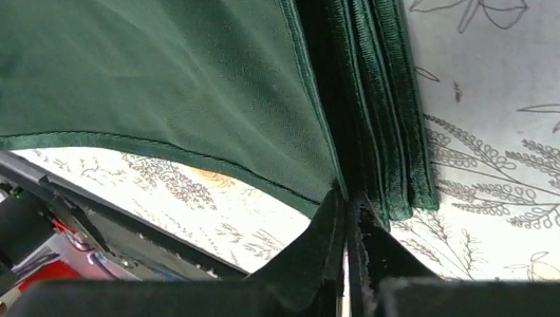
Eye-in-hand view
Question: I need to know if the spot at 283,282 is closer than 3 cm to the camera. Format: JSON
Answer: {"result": false}

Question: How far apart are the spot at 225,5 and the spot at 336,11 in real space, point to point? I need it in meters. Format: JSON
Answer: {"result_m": 0.045}

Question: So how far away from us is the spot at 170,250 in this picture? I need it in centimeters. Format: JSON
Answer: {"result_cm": 39.3}

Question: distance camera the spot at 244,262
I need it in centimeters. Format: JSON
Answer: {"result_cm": 30.3}

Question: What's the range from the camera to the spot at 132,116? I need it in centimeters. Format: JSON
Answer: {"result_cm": 24.3}

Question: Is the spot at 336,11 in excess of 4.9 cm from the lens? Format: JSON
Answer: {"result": true}

